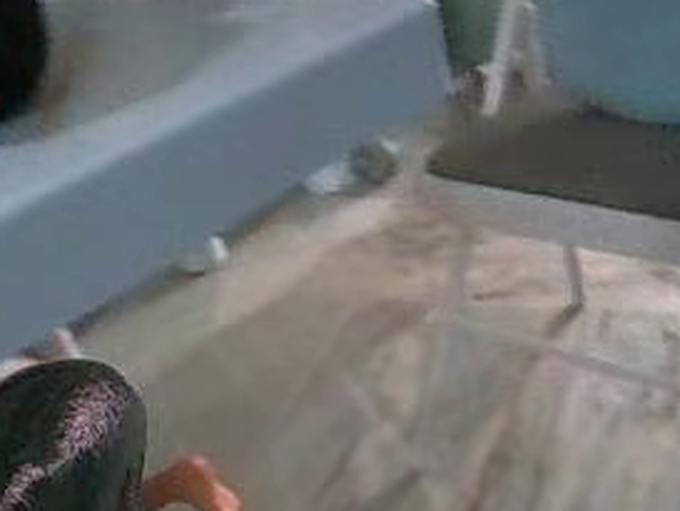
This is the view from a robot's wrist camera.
Now determine: point (120, 407) or point (173, 168), which is farther from the camera?
Answer:
point (173, 168)
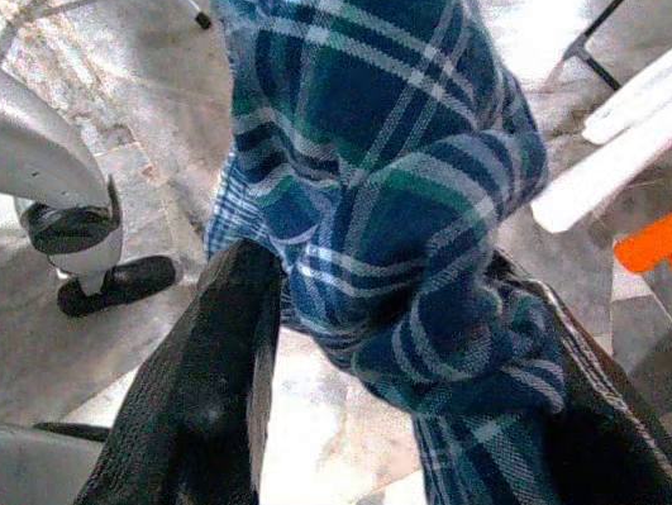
Now determine: point (191, 156) or point (443, 119), which is farther from the camera?
Answer:
point (191, 156)
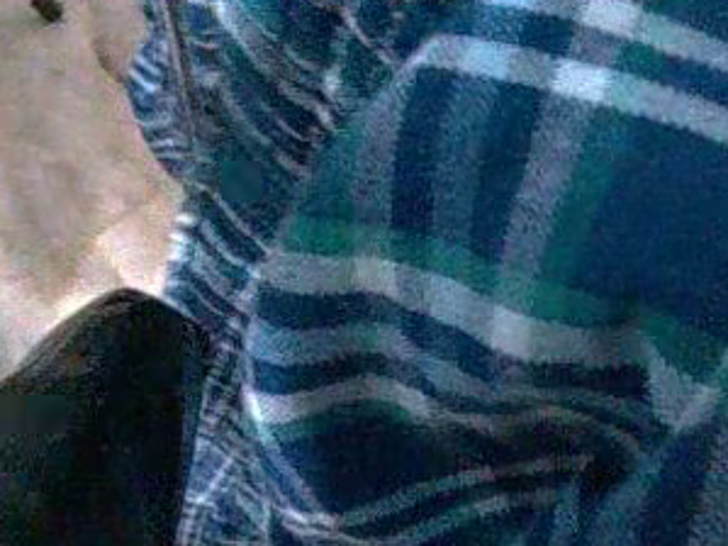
Now determine: point (135, 437) or point (76, 288), which is farther from the camera?
Answer:
point (76, 288)
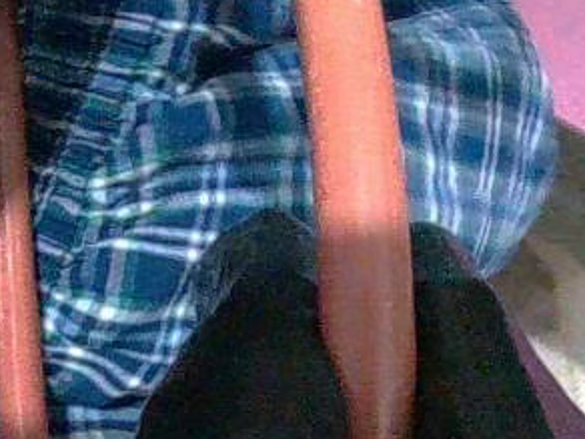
Now determine: point (73, 133) or point (309, 357), which is farther from the camera?
Answer:
point (73, 133)
